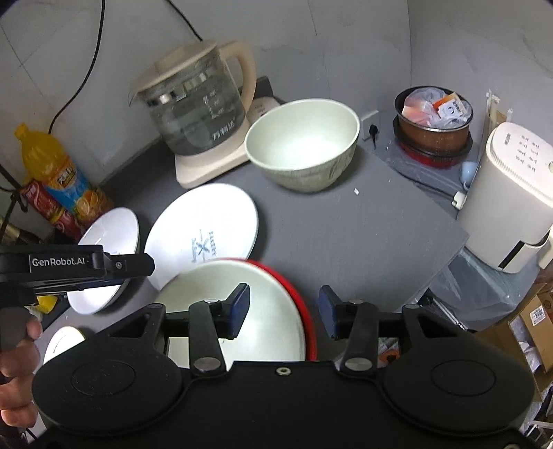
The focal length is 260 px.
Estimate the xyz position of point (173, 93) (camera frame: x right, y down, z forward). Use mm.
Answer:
(-149, -182, 290)

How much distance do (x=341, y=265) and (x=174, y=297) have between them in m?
0.179

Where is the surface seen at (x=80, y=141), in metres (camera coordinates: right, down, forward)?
(-0.409, -0.174, 0.374)

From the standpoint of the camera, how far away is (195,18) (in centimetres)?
34.3

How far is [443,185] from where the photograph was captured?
57.0cm

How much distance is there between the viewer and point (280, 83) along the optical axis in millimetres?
541

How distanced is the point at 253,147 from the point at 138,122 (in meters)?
0.292

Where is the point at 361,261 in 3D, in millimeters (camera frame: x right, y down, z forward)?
(87, 37, 276)

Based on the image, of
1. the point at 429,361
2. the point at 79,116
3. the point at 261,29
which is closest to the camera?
the point at 429,361

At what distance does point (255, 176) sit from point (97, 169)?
36.2 centimetres

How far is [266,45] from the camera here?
1.498ft

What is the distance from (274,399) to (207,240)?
31.1 centimetres

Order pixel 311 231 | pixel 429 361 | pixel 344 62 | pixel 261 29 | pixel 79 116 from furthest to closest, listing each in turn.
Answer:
pixel 344 62, pixel 261 29, pixel 79 116, pixel 311 231, pixel 429 361

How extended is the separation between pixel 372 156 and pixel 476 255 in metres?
0.343

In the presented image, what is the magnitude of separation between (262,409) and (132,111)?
1.774 feet

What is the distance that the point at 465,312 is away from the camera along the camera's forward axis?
50.5 cm

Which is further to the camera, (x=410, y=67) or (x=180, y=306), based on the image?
(x=410, y=67)

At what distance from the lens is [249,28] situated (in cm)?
40.9

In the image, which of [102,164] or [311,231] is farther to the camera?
[102,164]

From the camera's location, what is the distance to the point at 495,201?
33.6 cm

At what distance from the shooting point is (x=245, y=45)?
0.358 metres

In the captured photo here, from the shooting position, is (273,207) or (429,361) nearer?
(429,361)

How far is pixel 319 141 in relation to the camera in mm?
367
